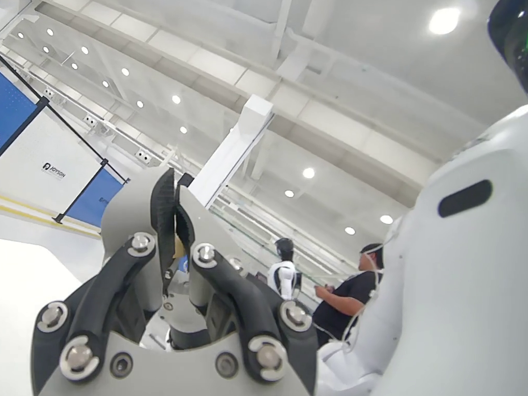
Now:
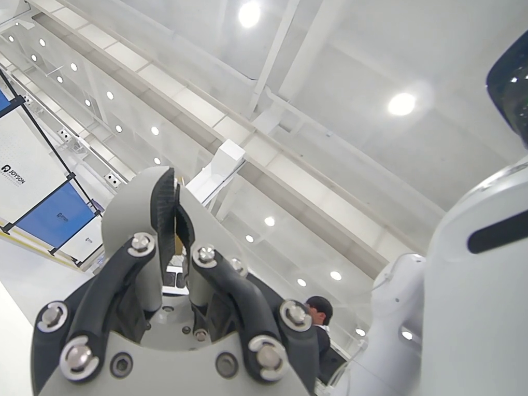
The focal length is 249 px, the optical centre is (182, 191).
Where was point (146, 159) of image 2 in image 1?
[172, 130]
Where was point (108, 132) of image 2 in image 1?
[130, 110]
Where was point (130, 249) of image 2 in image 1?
on the gripper
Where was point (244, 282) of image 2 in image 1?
on the gripper
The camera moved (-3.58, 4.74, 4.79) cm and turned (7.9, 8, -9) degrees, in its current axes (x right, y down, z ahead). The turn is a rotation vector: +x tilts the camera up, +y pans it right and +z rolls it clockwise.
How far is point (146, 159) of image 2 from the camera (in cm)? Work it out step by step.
In image 1: (172, 130)
Lens distortion: small
Corrected for the turn = (172, 130) rotated by (-7.9, -8, 9) degrees = (144, 161)
Parallax in x = 144 - 146 = -2 px, too small to triangulate
Estimated depth ≈ 738.3 cm
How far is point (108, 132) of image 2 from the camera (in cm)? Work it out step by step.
In image 1: (130, 110)
Lens distortion: small
Corrected for the turn = (130, 110) rotated by (-7.9, -8, 9) degrees = (106, 135)
Parallax in y = 135 - 132 = 3 px, too small to triangulate
Estimated depth ≈ 753.6 cm
